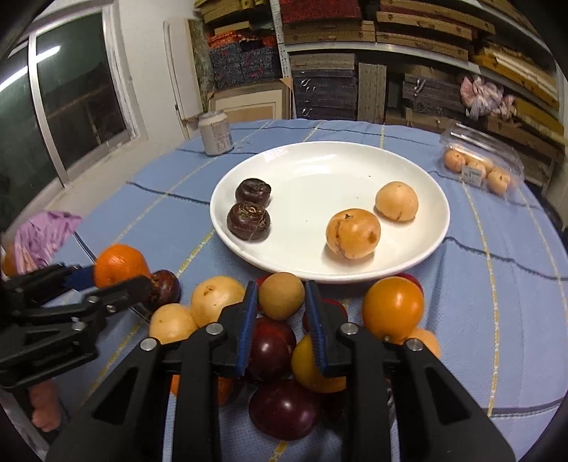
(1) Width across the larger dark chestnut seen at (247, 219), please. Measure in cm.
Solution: 4.0
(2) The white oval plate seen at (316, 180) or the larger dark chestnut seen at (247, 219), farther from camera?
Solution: white oval plate
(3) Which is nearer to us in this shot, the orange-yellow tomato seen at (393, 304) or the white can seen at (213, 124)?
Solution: orange-yellow tomato
